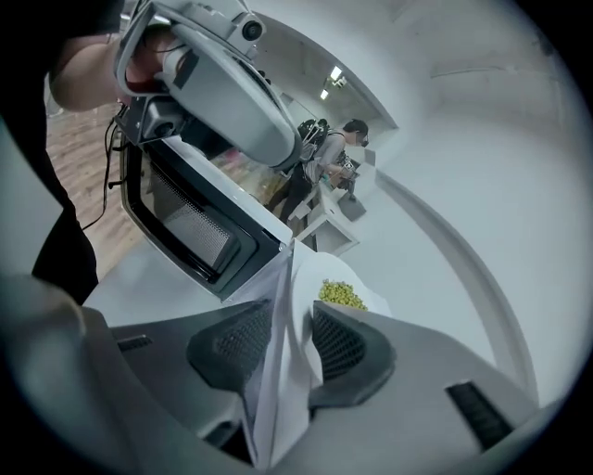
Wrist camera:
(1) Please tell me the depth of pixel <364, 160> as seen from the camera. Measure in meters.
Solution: 2.056 meters
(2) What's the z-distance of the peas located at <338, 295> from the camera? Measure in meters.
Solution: 0.149 meters
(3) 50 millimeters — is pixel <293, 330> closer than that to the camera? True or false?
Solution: false
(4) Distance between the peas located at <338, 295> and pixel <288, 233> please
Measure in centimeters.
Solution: 9.7 centimeters
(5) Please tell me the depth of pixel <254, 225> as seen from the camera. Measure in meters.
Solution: 0.155 meters
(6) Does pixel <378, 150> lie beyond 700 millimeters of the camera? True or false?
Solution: true
